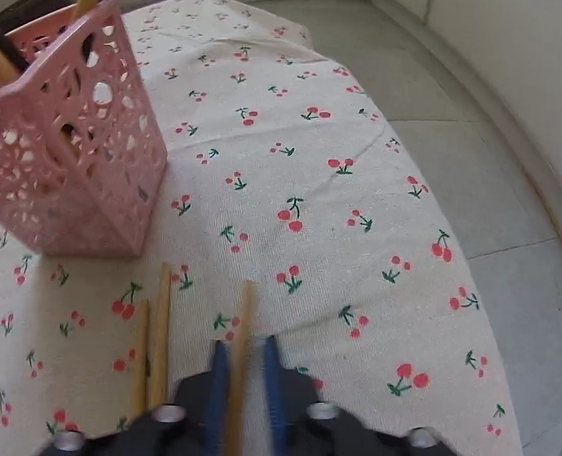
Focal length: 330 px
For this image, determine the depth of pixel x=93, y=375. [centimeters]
11.3 centimeters
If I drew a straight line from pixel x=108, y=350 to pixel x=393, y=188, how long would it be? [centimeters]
15.9 centimeters
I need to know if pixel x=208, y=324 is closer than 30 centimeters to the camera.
yes
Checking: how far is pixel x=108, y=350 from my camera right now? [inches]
4.7 inches
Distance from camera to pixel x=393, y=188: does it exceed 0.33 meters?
no
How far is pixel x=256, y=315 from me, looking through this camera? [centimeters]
12.9 centimeters
